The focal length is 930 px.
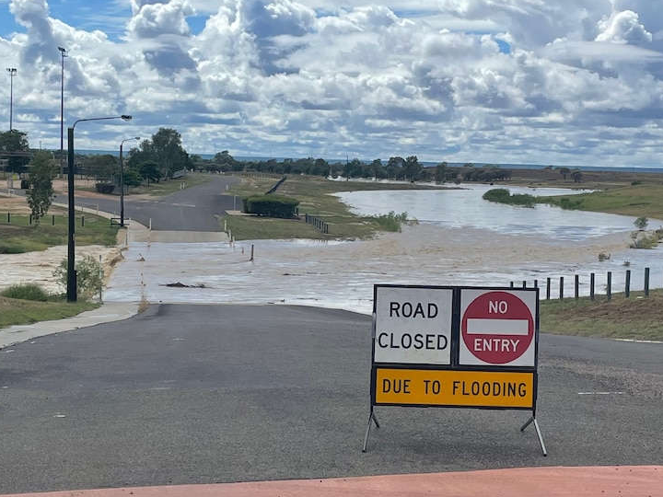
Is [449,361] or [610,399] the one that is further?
[610,399]

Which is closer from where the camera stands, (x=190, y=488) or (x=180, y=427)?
(x=190, y=488)

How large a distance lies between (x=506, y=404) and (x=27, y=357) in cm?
909

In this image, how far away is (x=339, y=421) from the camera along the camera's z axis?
8982mm

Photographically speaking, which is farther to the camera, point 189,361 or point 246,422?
point 189,361

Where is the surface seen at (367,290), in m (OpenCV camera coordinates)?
(1.60, 1.84, 40.65)

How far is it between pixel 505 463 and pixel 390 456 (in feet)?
3.05

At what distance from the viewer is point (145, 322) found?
77.2 feet

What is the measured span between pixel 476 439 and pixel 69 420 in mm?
4035

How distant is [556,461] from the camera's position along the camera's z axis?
7.54m

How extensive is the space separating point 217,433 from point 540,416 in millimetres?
3214

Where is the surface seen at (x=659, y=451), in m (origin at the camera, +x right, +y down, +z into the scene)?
(2.81, 1.74, 7.86)

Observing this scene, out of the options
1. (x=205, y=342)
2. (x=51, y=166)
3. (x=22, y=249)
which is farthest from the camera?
(x=51, y=166)

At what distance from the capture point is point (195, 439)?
325 inches

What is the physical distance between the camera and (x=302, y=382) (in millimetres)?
11537

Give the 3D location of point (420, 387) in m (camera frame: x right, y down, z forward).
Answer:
(0.76, 1.19, 7.85)

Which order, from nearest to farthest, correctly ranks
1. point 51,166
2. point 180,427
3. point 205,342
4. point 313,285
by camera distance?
point 180,427 → point 205,342 → point 313,285 → point 51,166

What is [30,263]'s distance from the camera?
5012 centimetres

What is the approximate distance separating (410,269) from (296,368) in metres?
38.5

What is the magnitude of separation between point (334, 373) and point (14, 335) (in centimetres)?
902

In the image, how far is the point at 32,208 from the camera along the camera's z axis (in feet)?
226

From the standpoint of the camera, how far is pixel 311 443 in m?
8.10

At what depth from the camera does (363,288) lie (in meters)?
41.6
